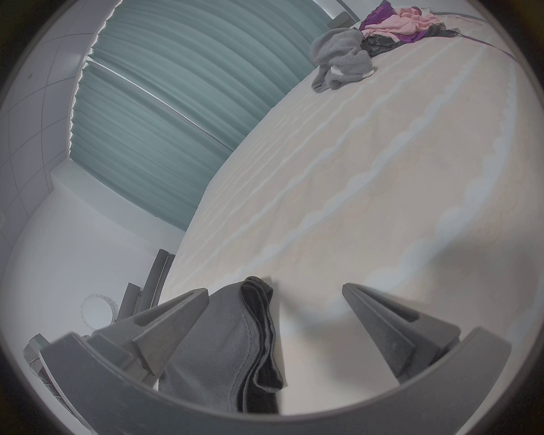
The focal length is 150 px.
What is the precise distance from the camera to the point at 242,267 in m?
0.18

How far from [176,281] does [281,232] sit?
0.50m

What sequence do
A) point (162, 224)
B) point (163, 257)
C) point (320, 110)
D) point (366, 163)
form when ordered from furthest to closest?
1. point (162, 224)
2. point (163, 257)
3. point (320, 110)
4. point (366, 163)

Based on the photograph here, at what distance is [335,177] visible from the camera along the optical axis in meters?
0.14

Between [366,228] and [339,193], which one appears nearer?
[366,228]

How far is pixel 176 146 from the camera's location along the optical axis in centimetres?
135.1

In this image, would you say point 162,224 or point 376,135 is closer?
point 376,135

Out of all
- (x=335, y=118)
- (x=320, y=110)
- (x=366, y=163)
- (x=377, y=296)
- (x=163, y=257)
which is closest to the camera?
(x=377, y=296)

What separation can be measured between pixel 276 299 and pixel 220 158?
5.540 ft

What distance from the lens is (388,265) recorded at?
0.07 meters

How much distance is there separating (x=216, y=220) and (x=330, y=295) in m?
0.36

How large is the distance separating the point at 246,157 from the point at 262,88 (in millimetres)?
1105

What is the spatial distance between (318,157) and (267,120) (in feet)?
2.25

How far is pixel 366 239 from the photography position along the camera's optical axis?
3.45 inches

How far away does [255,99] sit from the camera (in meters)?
1.14

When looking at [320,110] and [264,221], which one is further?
[320,110]

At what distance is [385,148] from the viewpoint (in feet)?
0.34

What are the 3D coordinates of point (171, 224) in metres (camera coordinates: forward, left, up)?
(2.133, 1.653, -0.118)

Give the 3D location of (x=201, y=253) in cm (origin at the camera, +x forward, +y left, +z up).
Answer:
(35.3, 18.3, -9.3)

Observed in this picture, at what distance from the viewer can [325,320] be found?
0.264 ft

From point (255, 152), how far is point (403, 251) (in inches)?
18.85

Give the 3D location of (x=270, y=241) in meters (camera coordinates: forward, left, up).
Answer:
(0.167, 0.002, -0.027)

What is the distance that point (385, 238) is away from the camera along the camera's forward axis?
0.255 feet
